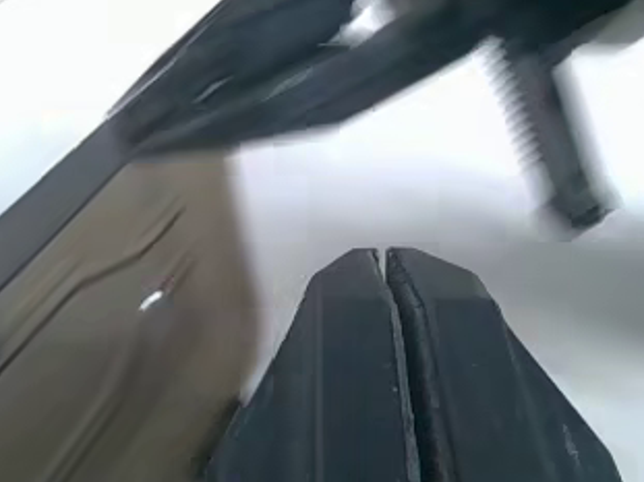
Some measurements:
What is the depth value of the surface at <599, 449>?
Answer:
Around 6.6 cm
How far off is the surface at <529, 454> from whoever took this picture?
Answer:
Around 6.4 cm
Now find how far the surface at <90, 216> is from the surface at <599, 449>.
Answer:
Around 10.0 cm
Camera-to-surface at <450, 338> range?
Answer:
Around 7.3 cm
